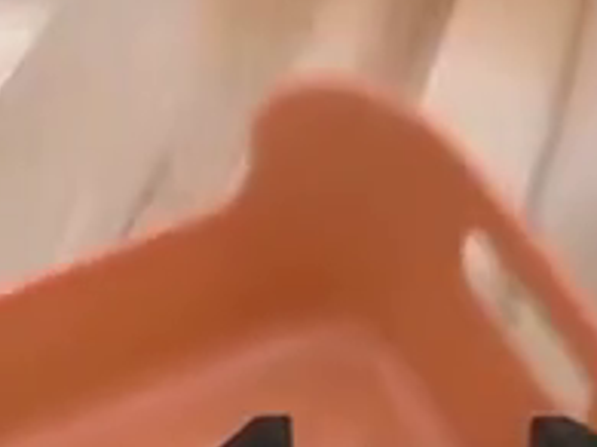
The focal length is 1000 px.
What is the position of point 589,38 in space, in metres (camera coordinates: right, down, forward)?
(0.100, -0.063, 0.345)

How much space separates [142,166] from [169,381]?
3.26 inches

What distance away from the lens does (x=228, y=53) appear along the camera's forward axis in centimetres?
34.9

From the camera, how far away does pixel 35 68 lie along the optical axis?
34.9cm

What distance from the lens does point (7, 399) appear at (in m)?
0.244

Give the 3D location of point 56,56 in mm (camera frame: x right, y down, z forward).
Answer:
(-84, -57, 352)

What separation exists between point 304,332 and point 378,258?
36mm

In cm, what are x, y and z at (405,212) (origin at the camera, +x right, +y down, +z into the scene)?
(2.5, -0.2, 22.7)

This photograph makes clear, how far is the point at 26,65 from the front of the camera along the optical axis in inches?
13.78

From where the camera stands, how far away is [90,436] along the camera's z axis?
254mm

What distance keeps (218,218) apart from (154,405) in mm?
56

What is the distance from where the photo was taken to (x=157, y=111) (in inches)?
13.06

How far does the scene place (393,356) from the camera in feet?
0.853

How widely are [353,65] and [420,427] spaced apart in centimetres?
13.9

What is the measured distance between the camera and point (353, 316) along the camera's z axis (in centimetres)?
26.6

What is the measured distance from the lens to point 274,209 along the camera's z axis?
0.241 m

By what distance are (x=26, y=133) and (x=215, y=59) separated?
0.068 meters
